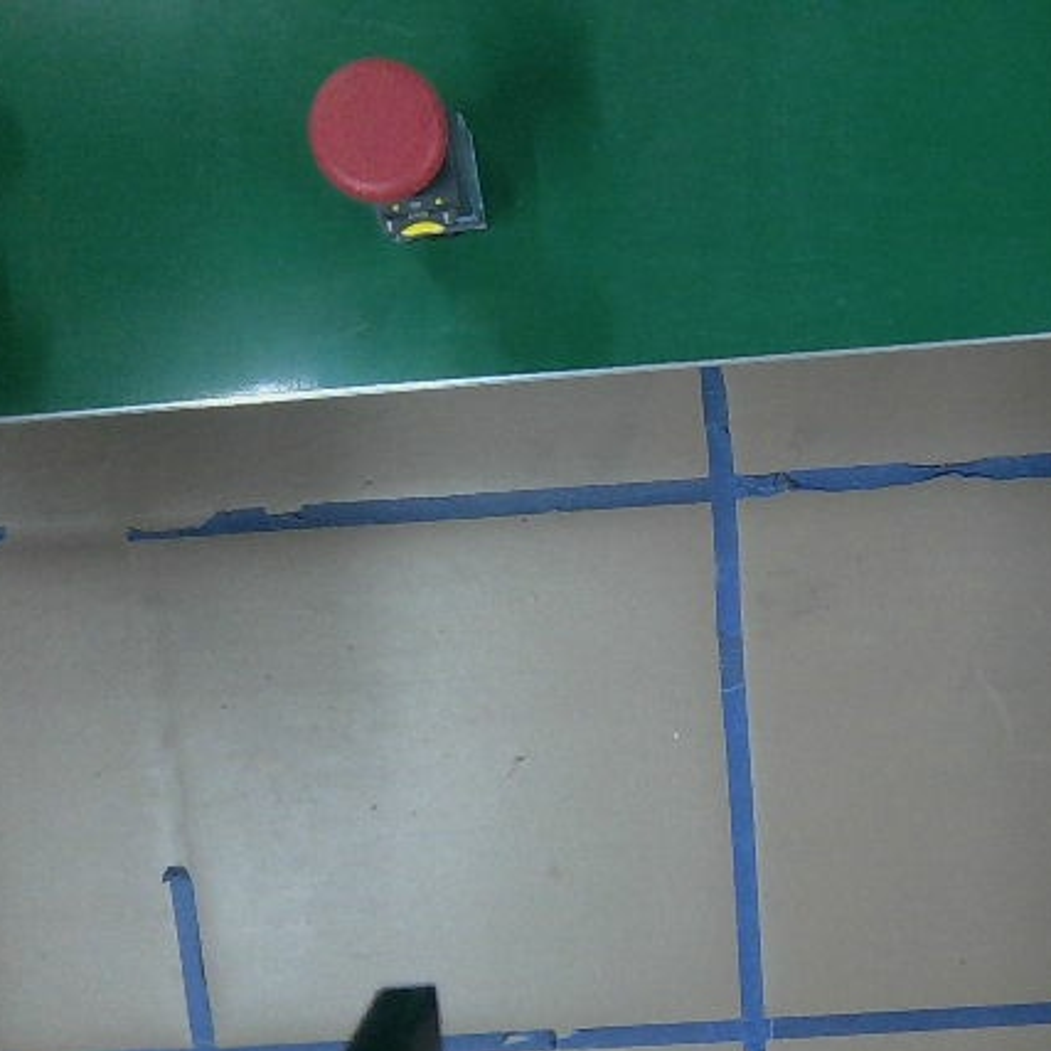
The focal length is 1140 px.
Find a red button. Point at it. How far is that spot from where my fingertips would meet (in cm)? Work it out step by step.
Where the fingertips would meet: pixel (780, 1002), depth ≈ 16.0 cm
Red button: pixel (377, 116), depth ≈ 32.9 cm
Ahead = object depth − fingertip depth = 32.9 − 16.0 = 16.9 cm
Right of the fingertips ≈ -10.3 cm
Down from the fingertips ≈ -19.4 cm
Straight-line distance = √(ahead² + right² + down²) = √(16.9² + (-10.3)² + (-19.4)²) = 27.7 cm
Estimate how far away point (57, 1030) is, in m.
0.514
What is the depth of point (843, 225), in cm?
38.6
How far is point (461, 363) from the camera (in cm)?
39.5
